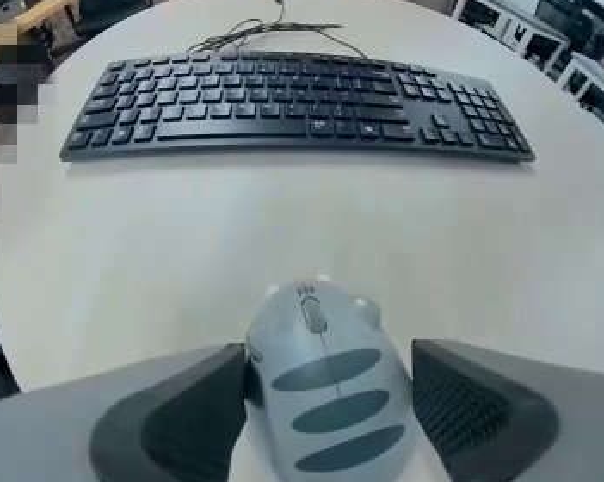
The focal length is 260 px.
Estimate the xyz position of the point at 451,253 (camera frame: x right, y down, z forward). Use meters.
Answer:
(0.099, 0.010, 0.157)

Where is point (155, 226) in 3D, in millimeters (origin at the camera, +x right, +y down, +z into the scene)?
(-90, -8, 152)

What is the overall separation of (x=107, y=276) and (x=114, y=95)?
16.0 cm

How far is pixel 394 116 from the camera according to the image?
0.191 m

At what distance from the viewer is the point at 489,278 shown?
151 millimetres

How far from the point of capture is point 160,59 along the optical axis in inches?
7.92

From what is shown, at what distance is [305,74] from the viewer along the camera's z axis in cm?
20.3

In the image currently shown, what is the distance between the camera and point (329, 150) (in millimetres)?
186

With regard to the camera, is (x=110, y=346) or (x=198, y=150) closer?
(x=110, y=346)

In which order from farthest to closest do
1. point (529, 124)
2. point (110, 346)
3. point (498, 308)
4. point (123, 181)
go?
point (529, 124)
point (123, 181)
point (498, 308)
point (110, 346)

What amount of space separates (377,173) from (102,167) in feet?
0.675

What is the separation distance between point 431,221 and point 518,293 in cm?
8.3

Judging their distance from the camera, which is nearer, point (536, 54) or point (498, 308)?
point (498, 308)

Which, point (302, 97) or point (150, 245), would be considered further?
point (302, 97)

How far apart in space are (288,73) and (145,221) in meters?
0.165

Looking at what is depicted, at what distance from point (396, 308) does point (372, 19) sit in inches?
20.17

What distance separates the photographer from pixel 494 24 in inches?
79.19

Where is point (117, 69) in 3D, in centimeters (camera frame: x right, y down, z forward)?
(-18.3, -16.1, 19.7)

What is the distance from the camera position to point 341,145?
0.178 m

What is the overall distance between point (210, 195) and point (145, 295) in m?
0.072

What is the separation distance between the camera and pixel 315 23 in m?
0.333

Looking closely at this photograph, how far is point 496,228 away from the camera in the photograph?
0.557ft

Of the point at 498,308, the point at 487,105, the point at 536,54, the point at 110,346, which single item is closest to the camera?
the point at 110,346
